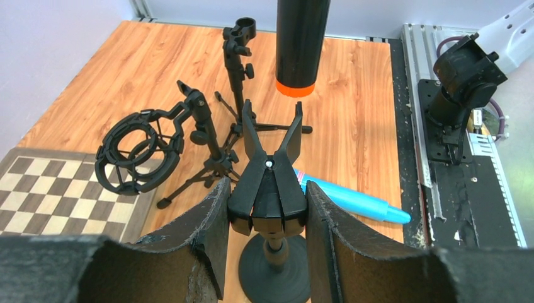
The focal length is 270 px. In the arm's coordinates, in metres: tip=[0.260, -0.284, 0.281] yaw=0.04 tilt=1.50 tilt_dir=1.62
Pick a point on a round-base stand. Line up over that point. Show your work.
Round-base stand: pixel (269, 286)
Going straight down, the gripper lands at: (269, 185)
Gap right in the picture: about -0.020 m
Gap up in the picture: about -0.011 m
Picture right, in the arm's axes = (cos(yaw), sin(yaw)) = (cos(0.04), sin(0.04)) = (0.999, 0.040)
Picture up, in the arm's axes = (-sin(yaw), cos(yaw)) = (-0.040, 0.999)
Move = gap right * picture right + gap up * picture up = -0.020 * (0.999, 0.040) + (-0.011) * (-0.040, 0.999) = (-0.020, -0.012) m
Goal = tip + move = (0.260, -0.284) + (-0.020, -0.012) = (0.240, -0.296) m
Length of the move = sqrt((-0.020)^2 + (-0.012)^2) = 0.023 m
Lined up to begin with (within 0.02 m)? 0.023 >= 0.02, so no
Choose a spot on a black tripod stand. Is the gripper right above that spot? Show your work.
Black tripod stand: pixel (238, 35)
Going straight down, the gripper lands at: (269, 185)
Gap right in the picture: about -0.052 m
Gap up in the picture: about 0.273 m
Picture right, in the arm's axes = (cos(yaw), sin(yaw)) = (cos(0.04), sin(0.04)) = (0.999, 0.040)
Picture up, in the arm's axes = (-sin(yaw), cos(yaw)) = (-0.040, 0.999)
Move = gap right * picture right + gap up * picture up = -0.052 * (0.999, 0.040) + 0.273 * (-0.040, 0.999) = (-0.063, 0.271) m
Goal = tip + move = (0.260, -0.284) + (-0.063, 0.271) = (0.197, -0.013) m
Length of the move = sqrt((-0.063)^2 + 0.271^2) = 0.278 m
Lined up (within 0.02 m)? 0.278 >= 0.02, so no
